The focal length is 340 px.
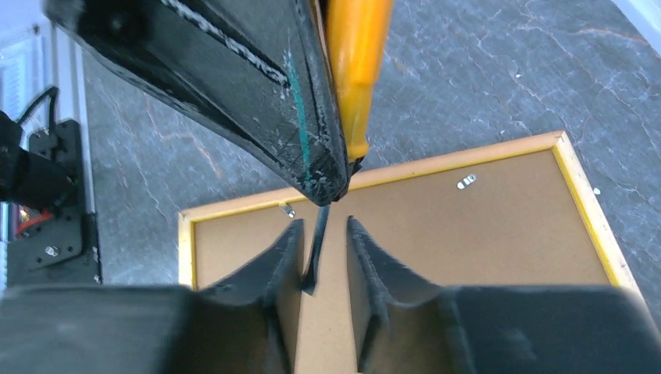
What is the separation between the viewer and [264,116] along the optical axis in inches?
3.77

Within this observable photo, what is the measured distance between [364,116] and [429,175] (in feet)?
0.96

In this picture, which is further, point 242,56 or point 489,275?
point 489,275

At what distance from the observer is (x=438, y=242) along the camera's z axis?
347 millimetres

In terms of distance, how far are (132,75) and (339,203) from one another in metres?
0.30

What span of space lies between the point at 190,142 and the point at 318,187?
1.257 ft

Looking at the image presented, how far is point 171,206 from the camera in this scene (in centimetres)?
41.2

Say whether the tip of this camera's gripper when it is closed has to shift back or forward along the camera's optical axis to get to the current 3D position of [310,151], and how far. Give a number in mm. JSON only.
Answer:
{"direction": "back", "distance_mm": 51}

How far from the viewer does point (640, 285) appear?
0.32 meters

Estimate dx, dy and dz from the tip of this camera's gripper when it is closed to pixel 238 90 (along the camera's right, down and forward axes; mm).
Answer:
(-23, -44, -56)

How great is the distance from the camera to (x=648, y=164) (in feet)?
1.15

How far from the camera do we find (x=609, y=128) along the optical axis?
1.208 feet

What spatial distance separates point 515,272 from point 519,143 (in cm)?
13.6

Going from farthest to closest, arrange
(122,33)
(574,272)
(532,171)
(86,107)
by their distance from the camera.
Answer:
(86,107)
(532,171)
(574,272)
(122,33)

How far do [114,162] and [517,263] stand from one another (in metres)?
0.50

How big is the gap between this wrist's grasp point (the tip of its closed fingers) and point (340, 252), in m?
0.21

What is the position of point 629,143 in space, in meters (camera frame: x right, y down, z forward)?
(0.324, -0.048, 0.360)

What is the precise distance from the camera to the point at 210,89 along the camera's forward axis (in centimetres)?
9.4

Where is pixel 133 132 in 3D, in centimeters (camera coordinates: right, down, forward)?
(-26.6, -7.6, 45.6)

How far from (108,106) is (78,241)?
19.5 cm

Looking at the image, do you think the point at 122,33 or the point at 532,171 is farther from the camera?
the point at 532,171

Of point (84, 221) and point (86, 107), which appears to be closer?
point (84, 221)

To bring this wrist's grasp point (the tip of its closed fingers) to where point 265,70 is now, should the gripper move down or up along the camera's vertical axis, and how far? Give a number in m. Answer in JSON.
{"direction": "up", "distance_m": 0.048}

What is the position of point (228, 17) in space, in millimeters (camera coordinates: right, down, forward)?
(-26, -44, 86)

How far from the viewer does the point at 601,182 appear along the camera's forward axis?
1.153 feet

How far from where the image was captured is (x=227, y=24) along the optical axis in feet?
0.28

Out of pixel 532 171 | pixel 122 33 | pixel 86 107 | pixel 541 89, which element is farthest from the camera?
pixel 86 107
